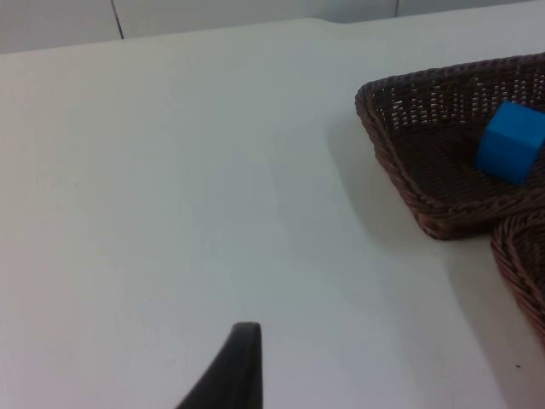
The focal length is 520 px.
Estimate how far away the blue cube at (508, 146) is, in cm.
47.8
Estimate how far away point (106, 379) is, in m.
0.409
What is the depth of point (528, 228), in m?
0.422
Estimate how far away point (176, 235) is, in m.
0.500
